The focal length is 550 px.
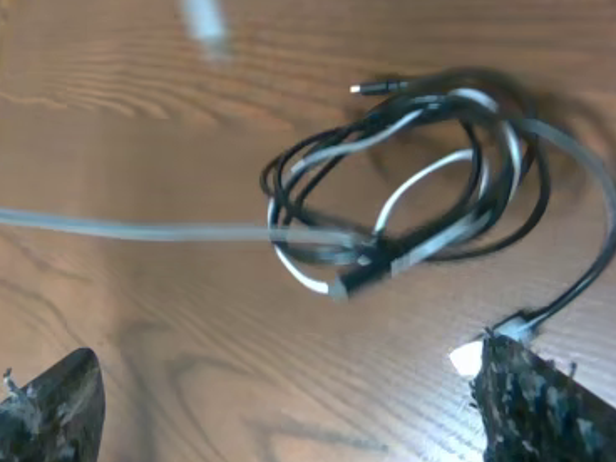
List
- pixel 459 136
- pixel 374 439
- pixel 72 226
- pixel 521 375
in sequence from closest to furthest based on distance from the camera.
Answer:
1. pixel 521 375
2. pixel 459 136
3. pixel 374 439
4. pixel 72 226

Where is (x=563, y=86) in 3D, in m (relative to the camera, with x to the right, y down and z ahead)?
(0.128, -0.073, 0.276)

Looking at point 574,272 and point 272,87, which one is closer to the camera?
point 574,272

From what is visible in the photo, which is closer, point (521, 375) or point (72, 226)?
point (521, 375)

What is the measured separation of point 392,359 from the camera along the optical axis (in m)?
0.33

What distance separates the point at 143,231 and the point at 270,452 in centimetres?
23.7

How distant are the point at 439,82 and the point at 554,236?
110 mm

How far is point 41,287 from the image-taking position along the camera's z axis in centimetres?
64.9

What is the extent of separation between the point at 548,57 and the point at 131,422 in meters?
0.45

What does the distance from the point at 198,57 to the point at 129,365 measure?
0.961ft

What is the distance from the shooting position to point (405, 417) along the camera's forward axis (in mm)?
322

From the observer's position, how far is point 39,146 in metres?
0.69

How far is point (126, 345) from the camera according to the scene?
0.52m

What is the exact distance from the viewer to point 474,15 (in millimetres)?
308

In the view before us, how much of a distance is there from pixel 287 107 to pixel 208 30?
131 millimetres

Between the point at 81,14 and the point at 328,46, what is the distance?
1.354ft

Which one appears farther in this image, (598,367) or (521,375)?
(598,367)

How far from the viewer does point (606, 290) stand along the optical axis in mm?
259

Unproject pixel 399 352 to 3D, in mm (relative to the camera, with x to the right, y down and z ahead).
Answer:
(53, 71, 327)

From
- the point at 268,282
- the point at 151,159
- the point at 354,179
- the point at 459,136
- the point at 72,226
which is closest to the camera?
the point at 459,136

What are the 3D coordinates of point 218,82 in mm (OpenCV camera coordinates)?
(-76, -126, 452)

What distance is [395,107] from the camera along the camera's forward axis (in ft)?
1.10

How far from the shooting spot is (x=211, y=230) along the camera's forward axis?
0.45 metres
